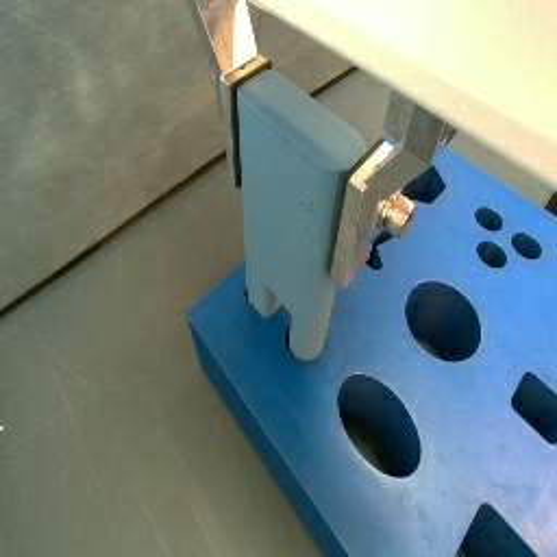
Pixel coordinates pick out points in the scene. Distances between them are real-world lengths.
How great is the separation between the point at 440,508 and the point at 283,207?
125mm

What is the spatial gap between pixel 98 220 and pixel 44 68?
0.097 meters

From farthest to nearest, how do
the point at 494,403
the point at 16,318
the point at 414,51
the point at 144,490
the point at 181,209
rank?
the point at 181,209, the point at 16,318, the point at 144,490, the point at 494,403, the point at 414,51

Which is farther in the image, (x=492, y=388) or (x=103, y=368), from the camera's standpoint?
(x=103, y=368)

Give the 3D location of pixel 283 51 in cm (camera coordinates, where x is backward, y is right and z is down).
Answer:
(-38.4, 1.4, -19.5)

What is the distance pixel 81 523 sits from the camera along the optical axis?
7.87 inches

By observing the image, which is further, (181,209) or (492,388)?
(181,209)

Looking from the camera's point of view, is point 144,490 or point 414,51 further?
point 144,490

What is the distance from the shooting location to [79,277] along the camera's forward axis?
0.290 meters

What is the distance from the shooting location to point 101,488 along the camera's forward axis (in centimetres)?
20.9

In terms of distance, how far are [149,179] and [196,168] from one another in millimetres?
49

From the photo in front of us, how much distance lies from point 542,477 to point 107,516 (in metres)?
0.233

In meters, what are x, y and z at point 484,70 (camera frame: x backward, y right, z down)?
(-0.063, 0.040, -0.029)

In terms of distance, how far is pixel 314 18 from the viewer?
8.3 centimetres

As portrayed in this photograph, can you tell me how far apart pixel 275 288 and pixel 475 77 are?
4.99 inches

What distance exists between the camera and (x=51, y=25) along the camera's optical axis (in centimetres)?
26.9

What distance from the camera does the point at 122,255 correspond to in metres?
0.301

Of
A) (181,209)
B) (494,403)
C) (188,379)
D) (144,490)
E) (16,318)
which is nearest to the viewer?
(494,403)

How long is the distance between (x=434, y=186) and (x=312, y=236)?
0.621ft

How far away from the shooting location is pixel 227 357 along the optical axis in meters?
0.195

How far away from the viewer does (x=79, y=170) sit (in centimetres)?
28.7

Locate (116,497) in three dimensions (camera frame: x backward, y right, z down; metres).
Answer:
(-0.207, -0.095, 0.099)

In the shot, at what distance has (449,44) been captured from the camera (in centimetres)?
6.6
